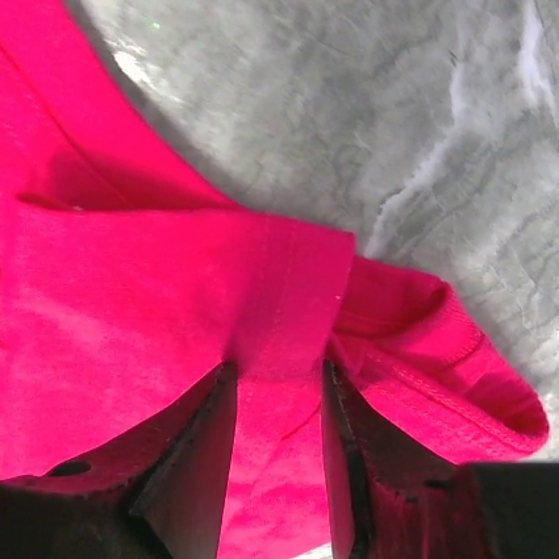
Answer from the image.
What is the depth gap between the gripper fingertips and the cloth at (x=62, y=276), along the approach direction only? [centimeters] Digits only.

0.8

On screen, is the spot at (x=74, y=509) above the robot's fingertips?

no

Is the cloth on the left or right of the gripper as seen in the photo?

left

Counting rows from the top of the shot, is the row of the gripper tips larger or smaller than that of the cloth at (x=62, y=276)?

larger

